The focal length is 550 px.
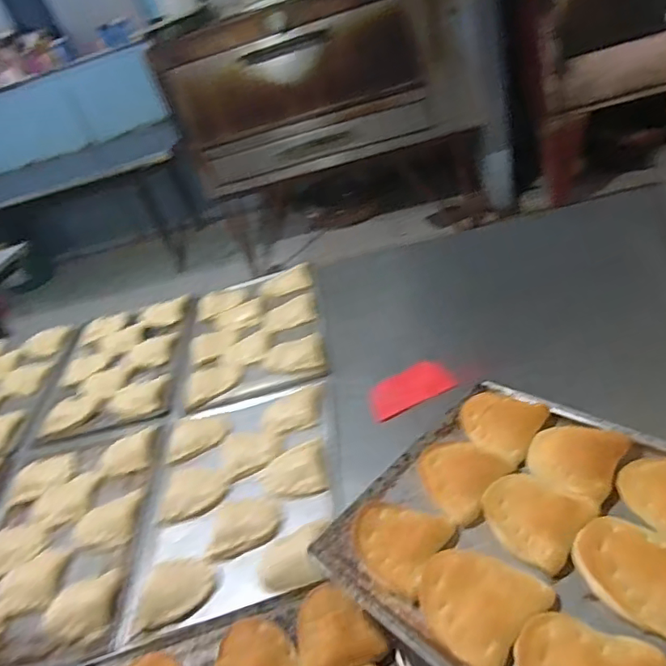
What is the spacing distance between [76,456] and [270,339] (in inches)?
18.46

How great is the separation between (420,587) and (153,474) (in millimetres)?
669

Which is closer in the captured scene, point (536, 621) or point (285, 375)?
point (536, 621)

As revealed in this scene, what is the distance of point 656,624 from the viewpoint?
431mm

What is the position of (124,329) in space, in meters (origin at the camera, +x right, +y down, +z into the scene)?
(-0.556, -0.008, 1.460)

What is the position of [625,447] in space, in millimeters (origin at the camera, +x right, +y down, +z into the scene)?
(312, 123, 581)

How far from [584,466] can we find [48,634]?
2.711 feet

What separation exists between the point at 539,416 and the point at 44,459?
0.986 metres

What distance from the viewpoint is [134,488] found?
0.997 meters

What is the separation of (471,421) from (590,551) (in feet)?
0.695

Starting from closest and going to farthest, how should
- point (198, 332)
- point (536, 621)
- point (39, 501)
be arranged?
point (536, 621), point (39, 501), point (198, 332)

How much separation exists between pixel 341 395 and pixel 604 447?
0.546m

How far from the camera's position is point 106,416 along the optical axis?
3.930 feet

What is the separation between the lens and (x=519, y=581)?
486mm

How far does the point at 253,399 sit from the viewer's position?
111.8 centimetres

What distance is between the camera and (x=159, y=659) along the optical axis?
0.560 m

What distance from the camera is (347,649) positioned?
22.76 inches

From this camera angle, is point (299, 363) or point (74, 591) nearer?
point (74, 591)

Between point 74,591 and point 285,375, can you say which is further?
point 285,375

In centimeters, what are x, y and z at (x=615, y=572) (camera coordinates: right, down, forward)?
(24.2, 20.6, 46.8)

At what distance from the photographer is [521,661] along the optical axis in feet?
1.417

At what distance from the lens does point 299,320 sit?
4.196 ft

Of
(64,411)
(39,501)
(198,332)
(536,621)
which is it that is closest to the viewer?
(536,621)
